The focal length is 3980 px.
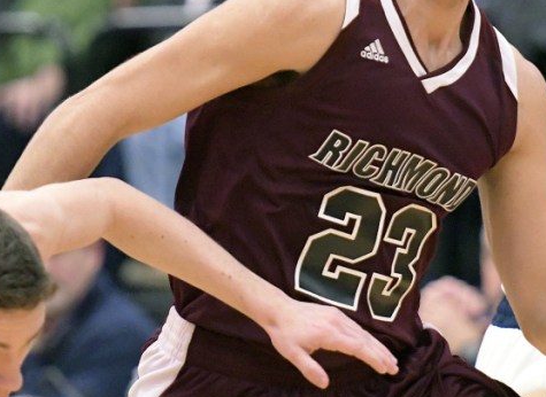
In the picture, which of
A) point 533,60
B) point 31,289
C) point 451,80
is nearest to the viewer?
point 31,289

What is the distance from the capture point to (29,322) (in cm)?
829

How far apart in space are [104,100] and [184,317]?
923mm

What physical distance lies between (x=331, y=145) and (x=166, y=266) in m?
0.62

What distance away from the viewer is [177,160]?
17.7 meters

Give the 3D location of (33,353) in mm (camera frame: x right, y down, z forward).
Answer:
(-1001, 652, 16681)

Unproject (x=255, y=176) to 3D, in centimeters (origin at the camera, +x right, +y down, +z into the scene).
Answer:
(-4, -5, 957)

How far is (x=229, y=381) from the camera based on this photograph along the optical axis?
31.9 feet

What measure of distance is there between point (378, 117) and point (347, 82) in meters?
0.11

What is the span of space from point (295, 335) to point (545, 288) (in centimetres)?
122

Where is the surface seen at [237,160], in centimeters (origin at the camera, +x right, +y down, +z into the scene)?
(-9, -9, 960)

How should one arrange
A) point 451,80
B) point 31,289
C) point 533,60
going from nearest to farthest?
1. point 31,289
2. point 451,80
3. point 533,60

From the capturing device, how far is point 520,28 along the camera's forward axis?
15945mm

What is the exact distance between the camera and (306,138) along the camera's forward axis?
950 centimetres

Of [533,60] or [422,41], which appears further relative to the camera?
[533,60]

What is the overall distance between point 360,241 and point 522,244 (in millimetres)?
598

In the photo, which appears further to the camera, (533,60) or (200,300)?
(533,60)

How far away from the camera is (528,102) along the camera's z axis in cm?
999

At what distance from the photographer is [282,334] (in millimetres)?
8993

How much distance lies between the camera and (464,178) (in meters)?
9.74

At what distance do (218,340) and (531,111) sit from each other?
0.99 m

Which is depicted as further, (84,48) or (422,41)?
(84,48)

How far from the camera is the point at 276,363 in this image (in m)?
9.67
